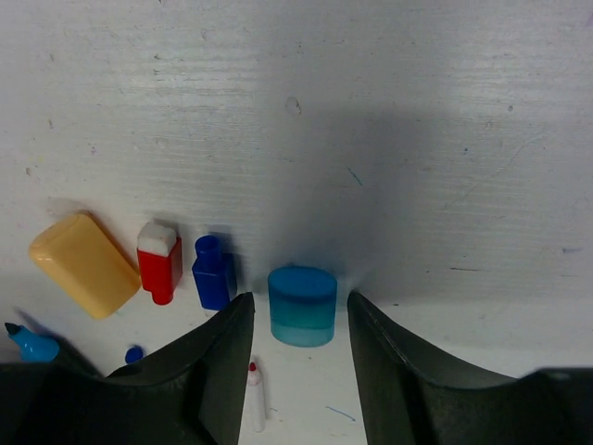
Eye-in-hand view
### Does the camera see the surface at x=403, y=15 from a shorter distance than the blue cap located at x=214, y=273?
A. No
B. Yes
B

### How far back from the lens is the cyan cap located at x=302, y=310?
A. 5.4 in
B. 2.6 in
A

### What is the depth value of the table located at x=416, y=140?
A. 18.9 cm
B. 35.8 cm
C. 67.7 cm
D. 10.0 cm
D

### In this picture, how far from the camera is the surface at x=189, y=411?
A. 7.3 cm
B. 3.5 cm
A

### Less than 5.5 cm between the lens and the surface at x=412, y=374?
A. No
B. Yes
A

